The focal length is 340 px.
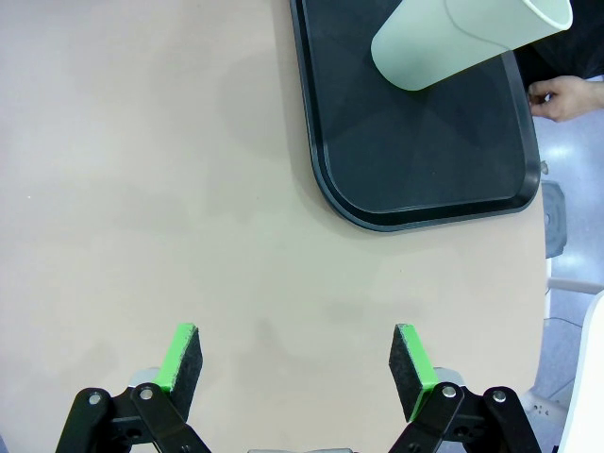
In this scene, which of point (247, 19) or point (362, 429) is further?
point (362, 429)

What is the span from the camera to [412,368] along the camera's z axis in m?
0.100

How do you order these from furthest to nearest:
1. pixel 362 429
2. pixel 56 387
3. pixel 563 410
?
pixel 563 410
pixel 362 429
pixel 56 387

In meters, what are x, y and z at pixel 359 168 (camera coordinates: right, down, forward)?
(0.045, -0.052, 0.267)

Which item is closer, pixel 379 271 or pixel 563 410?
pixel 379 271

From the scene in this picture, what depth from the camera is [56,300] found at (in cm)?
21.6

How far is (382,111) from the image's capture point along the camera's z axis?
27.2cm

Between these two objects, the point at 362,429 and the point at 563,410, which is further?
the point at 563,410

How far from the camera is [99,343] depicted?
0.225 meters

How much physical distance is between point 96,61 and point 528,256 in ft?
1.530

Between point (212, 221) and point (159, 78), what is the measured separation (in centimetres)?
12.3

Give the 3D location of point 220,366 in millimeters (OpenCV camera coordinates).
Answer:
(-65, 104, 249)

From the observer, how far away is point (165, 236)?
0.783 ft

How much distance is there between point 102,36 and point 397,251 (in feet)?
1.040

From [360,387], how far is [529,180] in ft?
0.918

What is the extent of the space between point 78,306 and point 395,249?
0.866 feet

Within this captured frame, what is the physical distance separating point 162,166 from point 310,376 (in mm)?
204

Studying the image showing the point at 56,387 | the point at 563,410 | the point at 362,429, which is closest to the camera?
the point at 56,387

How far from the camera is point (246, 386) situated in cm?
25.4

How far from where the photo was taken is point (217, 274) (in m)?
0.248

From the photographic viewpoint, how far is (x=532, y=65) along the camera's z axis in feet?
1.311

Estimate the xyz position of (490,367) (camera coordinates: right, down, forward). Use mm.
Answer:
(204, 146, 313)

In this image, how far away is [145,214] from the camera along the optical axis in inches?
9.24
